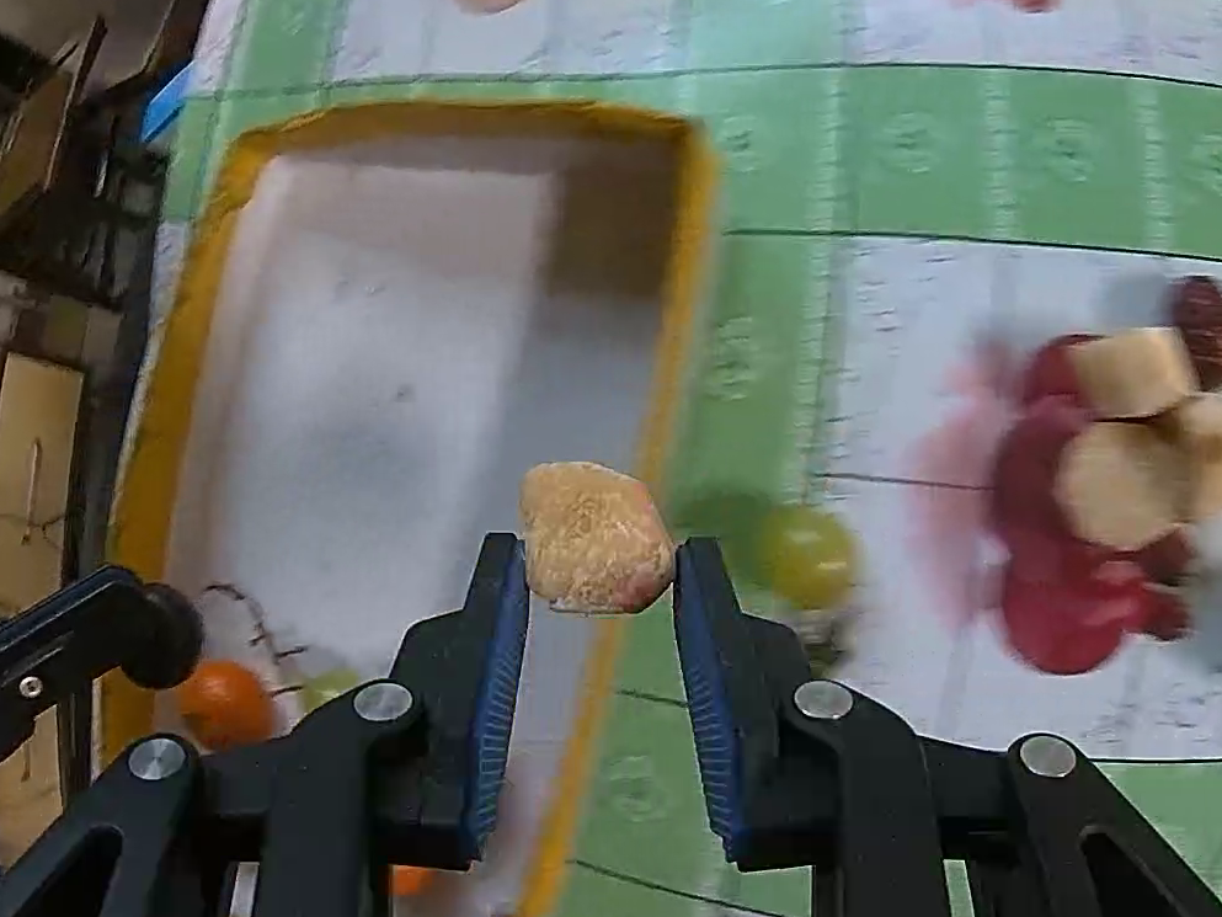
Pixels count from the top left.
Q1. What's the pale fruit chunk near <591, 529>'s width?
A1. Approximately 2.3 cm

Q2. Of the dark red round fruit near <1200, 308> and the pale fruit chunk near <591, 529>, which has the smaller depth?
A2. The pale fruit chunk

Q3. Now find how far the pale fruit chunk near <591, 529> is from the dark red round fruit near <1200, 308>.
A3. Approximately 16.1 cm

